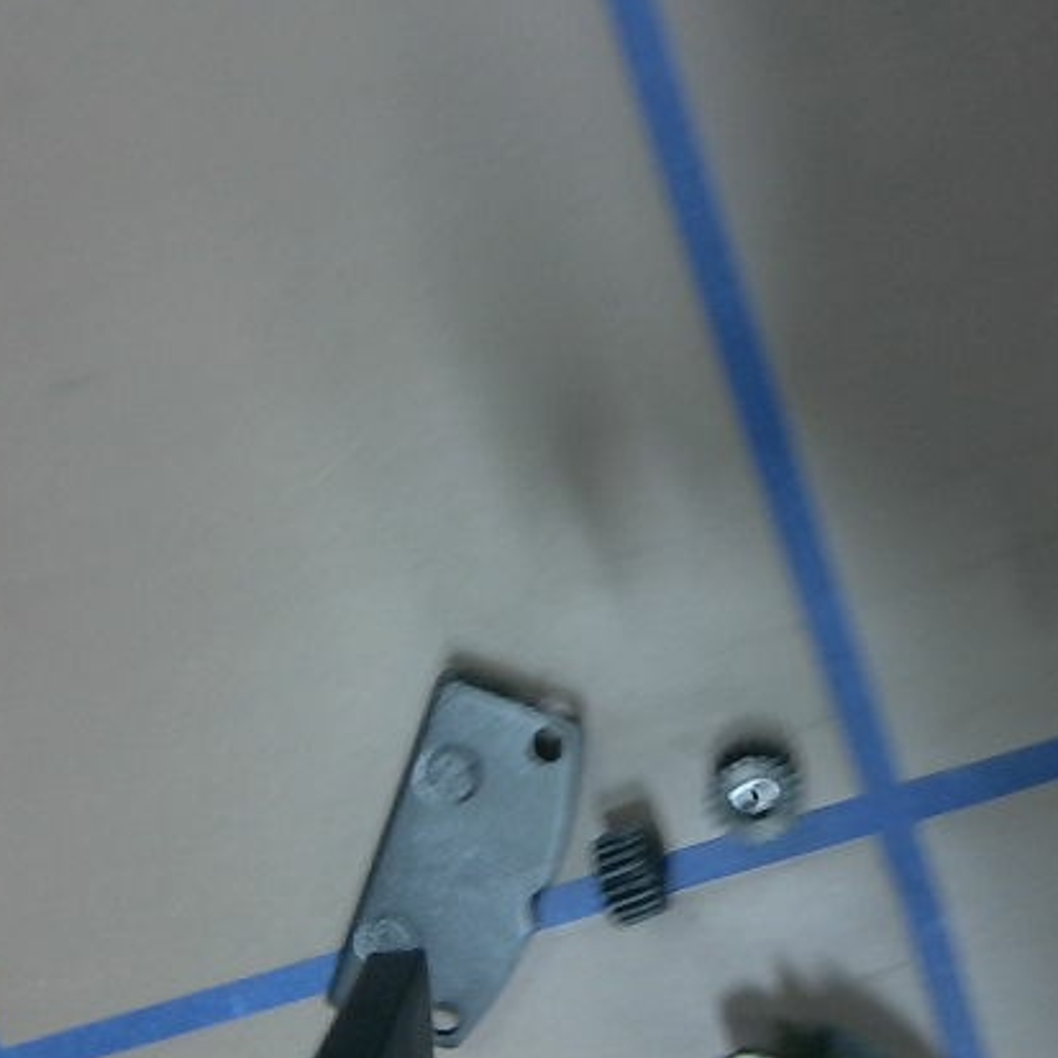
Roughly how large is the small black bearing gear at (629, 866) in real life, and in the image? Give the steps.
Actual size ≈ 2.3 cm
Opposite edges: (617, 828), (647, 918)
Size in the image = sqrt((647 - 617)^2 + (918 - 828)^2) = 95 px
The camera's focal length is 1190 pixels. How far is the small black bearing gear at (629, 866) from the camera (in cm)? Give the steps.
Depth = focal length * actual size / size in the image = 1190 * 2.3 / 95 = 28.8 cm
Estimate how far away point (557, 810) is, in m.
0.27
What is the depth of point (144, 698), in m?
0.28
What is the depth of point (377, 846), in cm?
28.0
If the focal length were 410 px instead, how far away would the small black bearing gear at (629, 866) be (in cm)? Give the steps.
Depth = focal length * actual size / size in the image = 410 * 2.3 / 95 = 9.9 cm
